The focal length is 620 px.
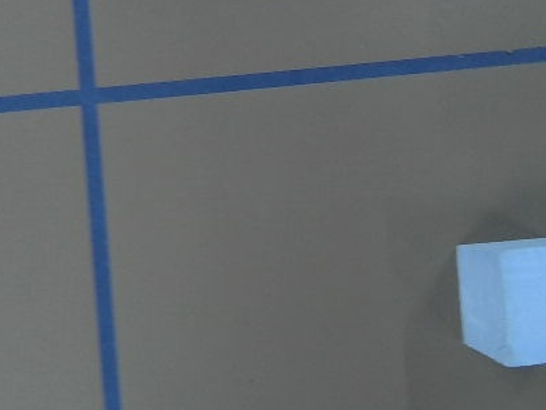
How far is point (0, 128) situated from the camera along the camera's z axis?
37.2 cm

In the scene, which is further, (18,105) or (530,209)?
(530,209)

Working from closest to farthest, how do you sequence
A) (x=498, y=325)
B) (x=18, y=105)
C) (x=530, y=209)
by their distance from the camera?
(x=498, y=325) → (x=18, y=105) → (x=530, y=209)

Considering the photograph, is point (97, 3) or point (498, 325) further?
point (97, 3)

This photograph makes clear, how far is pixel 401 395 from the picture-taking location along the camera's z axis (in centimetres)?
39.1

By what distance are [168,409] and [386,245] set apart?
0.166 metres

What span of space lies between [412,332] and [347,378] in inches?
1.93

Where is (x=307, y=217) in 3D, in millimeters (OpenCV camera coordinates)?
(21, 7, 387)

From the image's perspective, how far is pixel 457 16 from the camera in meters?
0.397

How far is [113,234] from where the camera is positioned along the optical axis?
0.377 metres

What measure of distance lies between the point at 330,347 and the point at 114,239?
0.147 m

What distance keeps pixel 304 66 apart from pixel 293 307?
0.491 feet

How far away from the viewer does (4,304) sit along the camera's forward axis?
0.371 m

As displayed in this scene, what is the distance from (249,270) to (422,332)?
0.115 meters

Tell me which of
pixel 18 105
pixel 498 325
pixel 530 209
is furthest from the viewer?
pixel 530 209

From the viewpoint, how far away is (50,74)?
374 millimetres

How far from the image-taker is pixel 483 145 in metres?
0.397

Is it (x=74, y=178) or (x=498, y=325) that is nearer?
(x=498, y=325)

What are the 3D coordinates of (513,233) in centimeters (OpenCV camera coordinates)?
(15.2, 1.8, 39.9)

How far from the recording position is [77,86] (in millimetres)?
376

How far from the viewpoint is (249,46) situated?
0.385 meters

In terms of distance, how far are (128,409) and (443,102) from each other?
0.887ft

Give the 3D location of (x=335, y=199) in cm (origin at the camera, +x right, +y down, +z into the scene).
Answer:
(3.9, -0.3, 38.9)
